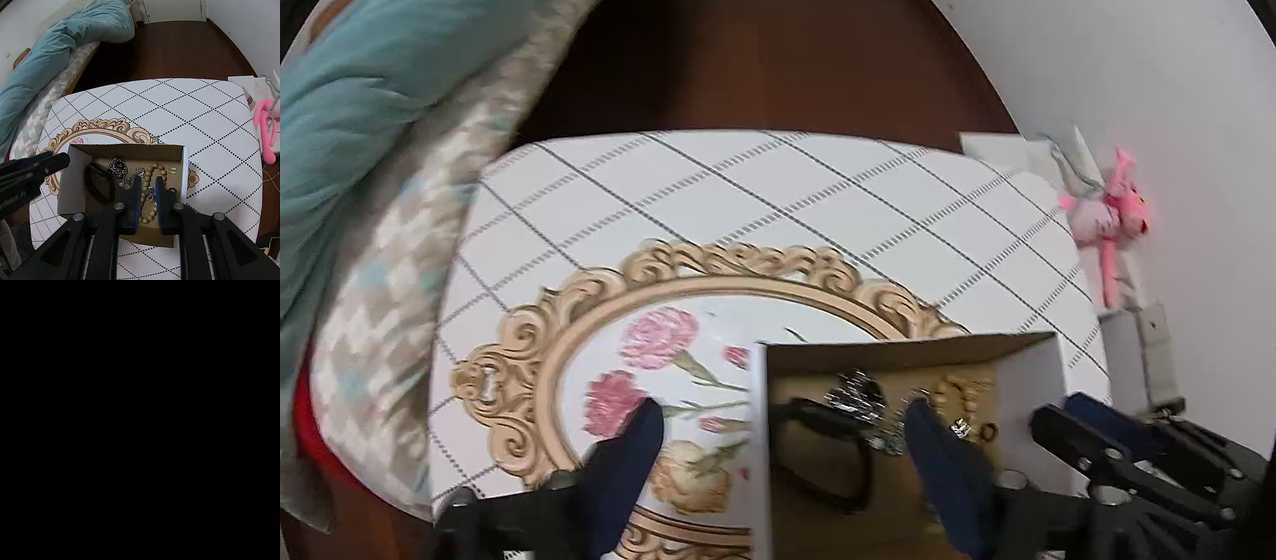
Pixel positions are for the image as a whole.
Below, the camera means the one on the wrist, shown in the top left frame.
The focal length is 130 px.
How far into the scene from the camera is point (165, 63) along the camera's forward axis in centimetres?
93.1

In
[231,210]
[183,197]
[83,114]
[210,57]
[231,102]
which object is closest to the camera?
[183,197]

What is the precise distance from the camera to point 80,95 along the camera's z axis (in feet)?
1.12

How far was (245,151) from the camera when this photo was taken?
17.7 cm

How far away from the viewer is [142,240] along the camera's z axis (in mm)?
122

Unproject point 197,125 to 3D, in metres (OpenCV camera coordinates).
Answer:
(0.102, -0.027, 0.220)

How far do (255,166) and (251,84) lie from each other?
21.73 inches

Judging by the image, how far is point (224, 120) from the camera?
208 millimetres

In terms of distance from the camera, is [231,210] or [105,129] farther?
[105,129]

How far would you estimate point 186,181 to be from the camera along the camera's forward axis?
0.13m

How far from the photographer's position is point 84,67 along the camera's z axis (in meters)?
0.58

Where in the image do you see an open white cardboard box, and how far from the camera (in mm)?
(185, 170), 133 mm

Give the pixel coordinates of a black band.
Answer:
(97, 185)

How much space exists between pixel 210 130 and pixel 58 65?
575mm

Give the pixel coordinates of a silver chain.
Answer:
(117, 166)

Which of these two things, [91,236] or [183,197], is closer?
[91,236]

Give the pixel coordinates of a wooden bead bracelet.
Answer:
(147, 183)

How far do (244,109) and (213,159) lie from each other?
0.13m

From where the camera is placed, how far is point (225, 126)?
0.20 metres

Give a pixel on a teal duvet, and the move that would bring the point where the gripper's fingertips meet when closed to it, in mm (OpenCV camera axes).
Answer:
[52,53], offset (-348, -373, 214)

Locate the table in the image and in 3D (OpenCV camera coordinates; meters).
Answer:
(213, 129), at (0.130, -0.020, 0.209)

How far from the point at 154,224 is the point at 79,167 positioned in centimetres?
15.7

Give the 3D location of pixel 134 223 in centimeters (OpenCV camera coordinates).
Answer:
(-0.4, 4.7, 6.4)
